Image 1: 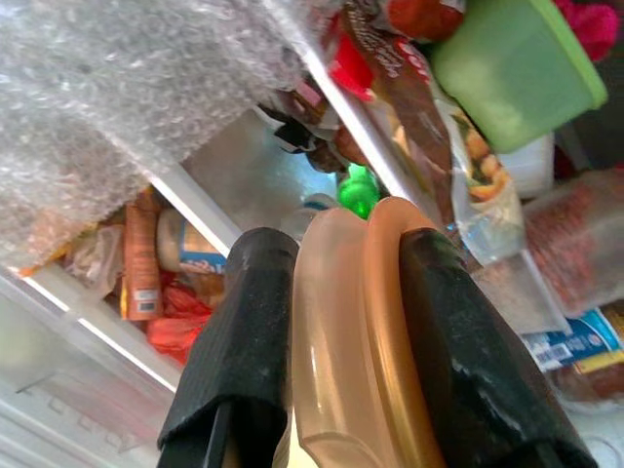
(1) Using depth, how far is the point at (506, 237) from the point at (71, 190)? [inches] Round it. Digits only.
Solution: 11
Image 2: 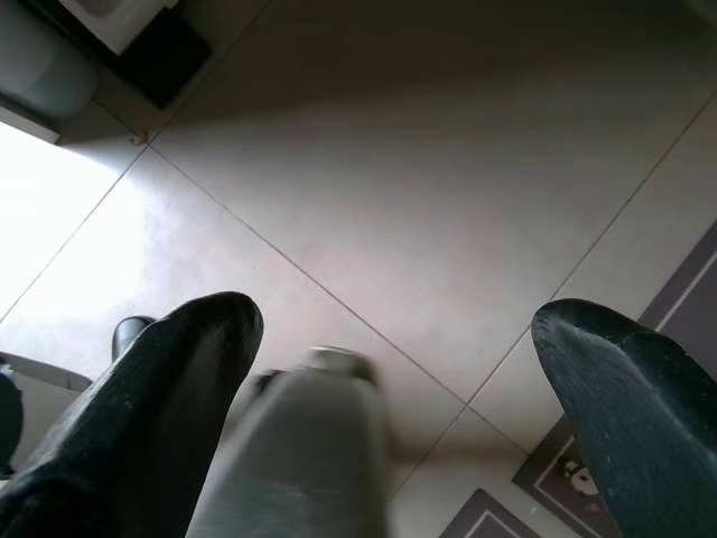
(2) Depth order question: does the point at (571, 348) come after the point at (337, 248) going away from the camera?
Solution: No
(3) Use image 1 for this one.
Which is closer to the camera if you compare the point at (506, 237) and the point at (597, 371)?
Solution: point at (506, 237)
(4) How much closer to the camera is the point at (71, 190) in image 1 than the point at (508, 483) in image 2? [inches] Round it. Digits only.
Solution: 16
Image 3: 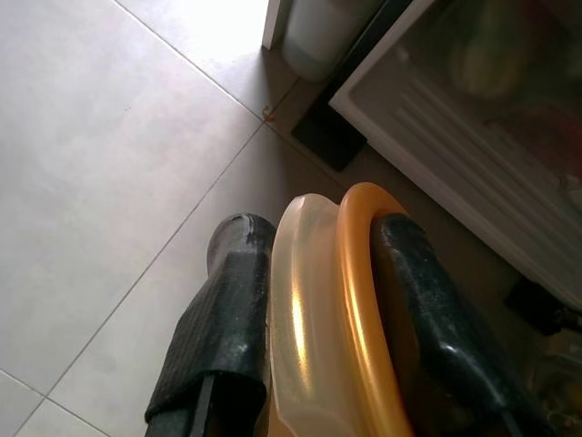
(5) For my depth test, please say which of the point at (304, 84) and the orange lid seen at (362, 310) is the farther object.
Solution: point at (304, 84)
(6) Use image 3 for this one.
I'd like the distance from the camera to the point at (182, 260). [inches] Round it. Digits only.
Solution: 25
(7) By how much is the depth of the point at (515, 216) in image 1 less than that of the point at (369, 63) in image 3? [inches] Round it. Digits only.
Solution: 7
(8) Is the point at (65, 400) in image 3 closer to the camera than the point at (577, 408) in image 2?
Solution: No
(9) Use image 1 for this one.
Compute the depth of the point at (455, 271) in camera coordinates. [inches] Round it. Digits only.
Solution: 3
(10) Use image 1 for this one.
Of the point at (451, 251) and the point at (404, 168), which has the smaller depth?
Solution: point at (451, 251)
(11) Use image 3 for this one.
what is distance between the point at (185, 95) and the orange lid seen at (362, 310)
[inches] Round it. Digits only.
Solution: 26
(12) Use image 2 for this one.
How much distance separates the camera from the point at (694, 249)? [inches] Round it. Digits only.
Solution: 26
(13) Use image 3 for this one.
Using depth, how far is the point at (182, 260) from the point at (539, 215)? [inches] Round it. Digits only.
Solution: 25
